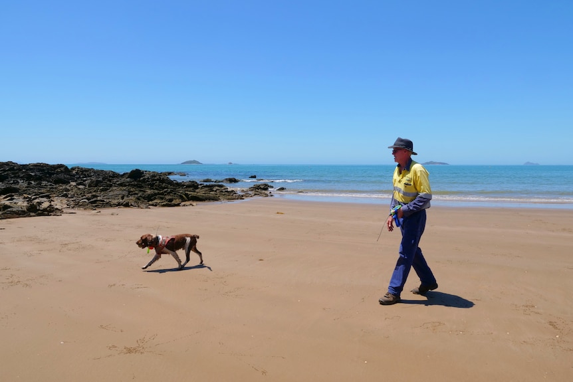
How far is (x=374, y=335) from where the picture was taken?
12.7 ft

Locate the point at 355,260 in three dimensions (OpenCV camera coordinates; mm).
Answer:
(1324, 1318, 6996)

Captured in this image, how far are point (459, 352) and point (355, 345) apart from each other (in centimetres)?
98

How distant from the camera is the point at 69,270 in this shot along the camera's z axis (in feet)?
20.0

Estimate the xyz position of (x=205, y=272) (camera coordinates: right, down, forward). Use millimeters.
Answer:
(-1367, 1372, 6160)

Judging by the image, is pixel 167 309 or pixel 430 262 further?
pixel 430 262

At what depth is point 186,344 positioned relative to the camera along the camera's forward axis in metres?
3.65

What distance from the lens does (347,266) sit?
21.4 feet

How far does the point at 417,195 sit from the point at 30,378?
4.31 metres

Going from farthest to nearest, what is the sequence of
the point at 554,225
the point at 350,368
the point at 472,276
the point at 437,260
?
the point at 554,225 > the point at 437,260 > the point at 472,276 > the point at 350,368

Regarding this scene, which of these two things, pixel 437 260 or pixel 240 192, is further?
pixel 240 192

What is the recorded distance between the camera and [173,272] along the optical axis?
20.3 ft

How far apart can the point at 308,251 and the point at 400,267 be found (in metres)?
3.19

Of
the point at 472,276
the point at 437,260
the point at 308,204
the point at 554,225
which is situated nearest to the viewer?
the point at 472,276

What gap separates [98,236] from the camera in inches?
354

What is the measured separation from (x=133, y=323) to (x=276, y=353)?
1.73 meters

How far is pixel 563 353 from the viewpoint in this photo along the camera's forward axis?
345 centimetres

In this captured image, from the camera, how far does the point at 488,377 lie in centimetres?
311

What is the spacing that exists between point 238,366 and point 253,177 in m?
56.5

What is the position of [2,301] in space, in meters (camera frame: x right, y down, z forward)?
(-3.60, 1.41, 4.66)

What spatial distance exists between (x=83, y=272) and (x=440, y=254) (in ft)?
21.8

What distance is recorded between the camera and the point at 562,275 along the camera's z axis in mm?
5973

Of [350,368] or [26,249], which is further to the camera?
[26,249]
